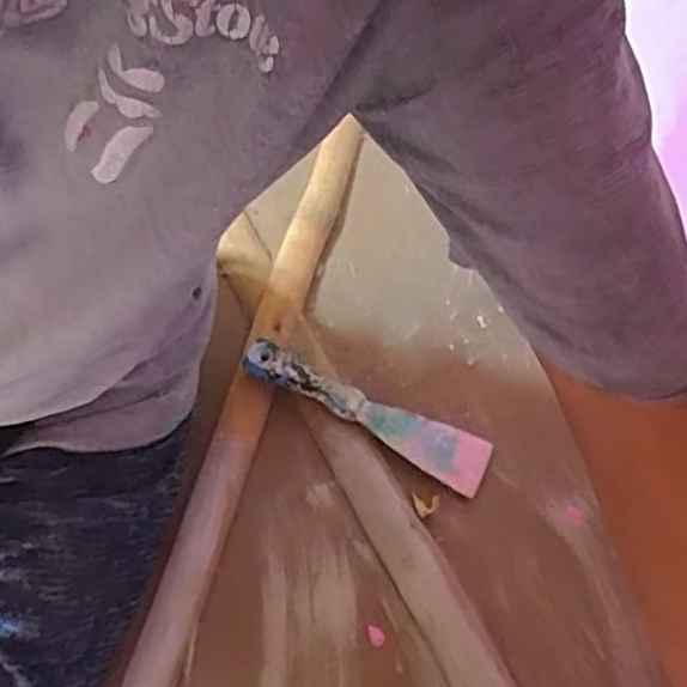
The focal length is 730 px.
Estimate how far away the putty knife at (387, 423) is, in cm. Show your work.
Edges: (244, 352), (485, 473)
Physical size parallel to the image plane ≈ 21.0 cm
Size in pixels = √((485 − 244)² + (473 − 352)²) = 270 px
Distance = focal length × physical size ÷ size in pixels = 730 × 21.0 ÷ 270 = 56.8 cm
